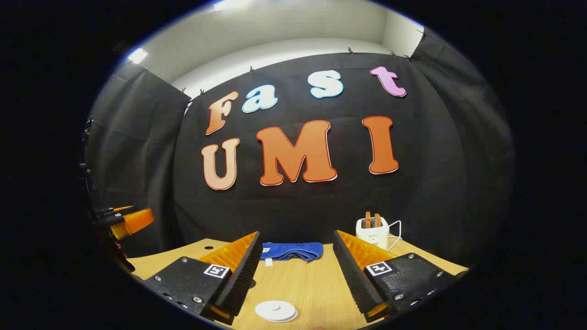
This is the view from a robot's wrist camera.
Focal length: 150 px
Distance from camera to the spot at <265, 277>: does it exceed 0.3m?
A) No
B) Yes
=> B)
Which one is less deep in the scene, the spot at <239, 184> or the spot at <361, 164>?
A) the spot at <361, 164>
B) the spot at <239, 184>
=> A)
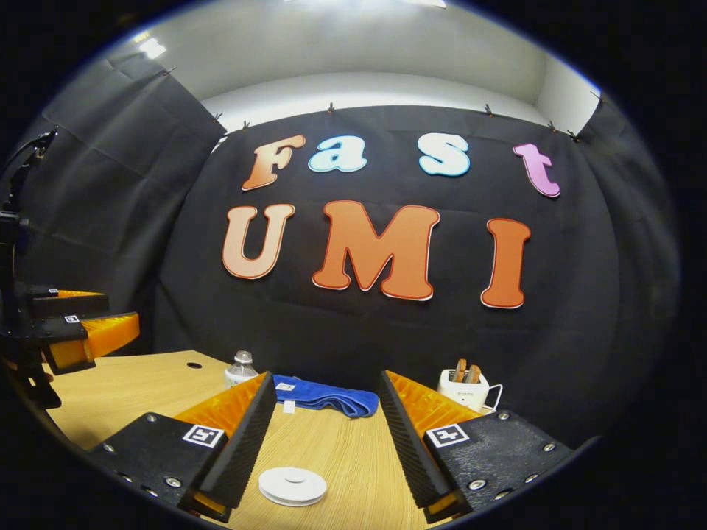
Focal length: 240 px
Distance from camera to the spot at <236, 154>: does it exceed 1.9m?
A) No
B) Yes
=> A)
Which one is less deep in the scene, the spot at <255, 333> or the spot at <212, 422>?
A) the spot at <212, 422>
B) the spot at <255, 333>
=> A)
